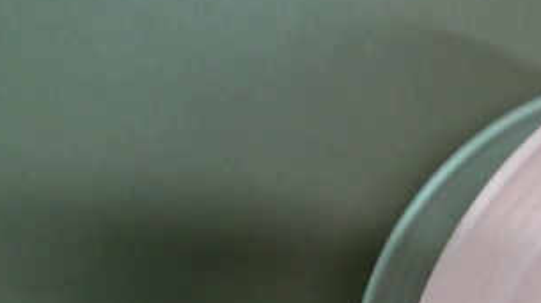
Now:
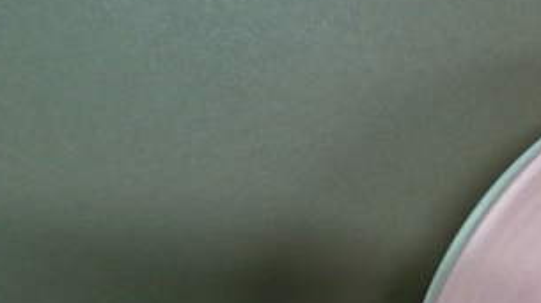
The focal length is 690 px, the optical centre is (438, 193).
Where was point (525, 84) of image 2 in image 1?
[456, 96]
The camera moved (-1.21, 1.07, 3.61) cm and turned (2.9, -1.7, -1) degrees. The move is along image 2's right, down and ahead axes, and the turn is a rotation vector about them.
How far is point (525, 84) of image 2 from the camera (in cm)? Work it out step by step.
Same point in image 1: (456, 96)
Lens distortion: small
Without the rotation = (456, 96) rotated by (-2.9, 1.7, 1) degrees = (478, 132)
Disparity in y = 132 − 84 = 48 px
Pixels from centre = 132 − 193 = -61 px
Depth = (focal length × move down − pixels from centre × move ahead) / disparity = (690 × 1.07 − (-61) × 3.61) / 48 = (738.3 − (-220.21)) / 48 = 958.51 / 48 = 20.0 cm
